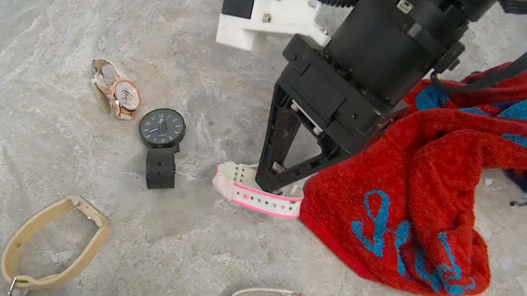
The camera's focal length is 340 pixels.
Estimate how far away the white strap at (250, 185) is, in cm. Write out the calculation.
Physical size: about 6.8 cm
Endpoints: (216, 174), (300, 203)
Size in pixels = sqrt((300 - 216)^2 + (203 - 174)^2) = 89 px
Distance from the camera = focal length * physical size / size in pixels = 340 * 6.8 / 89 = 26.0 cm
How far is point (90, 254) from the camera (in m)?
0.235
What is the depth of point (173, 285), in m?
0.240
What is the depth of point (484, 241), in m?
0.250
